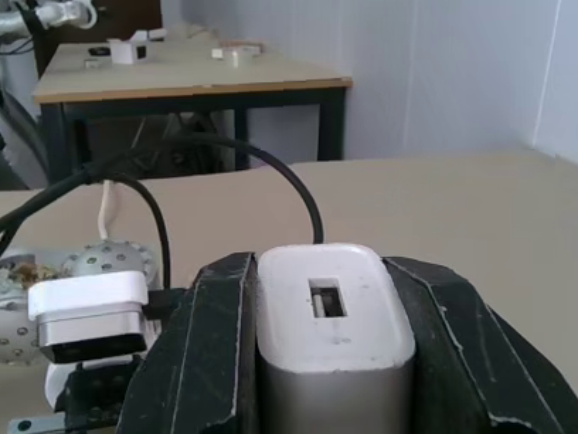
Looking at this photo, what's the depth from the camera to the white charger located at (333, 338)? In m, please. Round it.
0.08 meters
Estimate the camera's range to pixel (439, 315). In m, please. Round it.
0.07 meters
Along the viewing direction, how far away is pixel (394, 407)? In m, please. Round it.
0.08 meters
